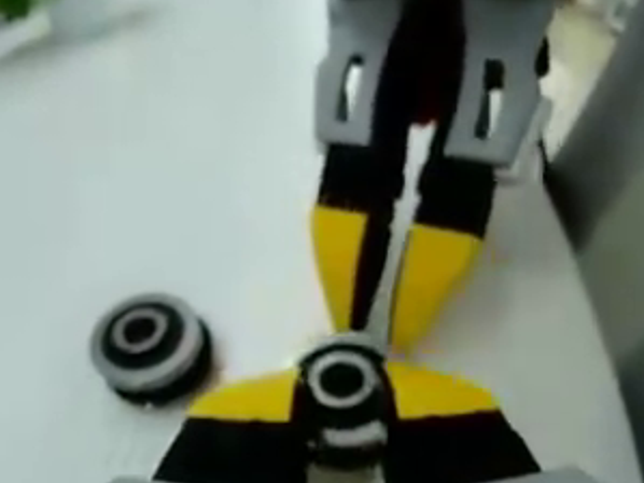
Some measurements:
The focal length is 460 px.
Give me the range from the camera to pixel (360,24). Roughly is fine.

around 15 cm

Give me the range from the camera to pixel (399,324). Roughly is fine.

around 14 cm

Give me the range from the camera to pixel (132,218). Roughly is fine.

around 23 cm

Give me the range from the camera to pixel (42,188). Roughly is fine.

around 27 cm

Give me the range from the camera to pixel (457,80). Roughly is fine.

around 14 cm

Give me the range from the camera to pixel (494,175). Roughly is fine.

around 13 cm

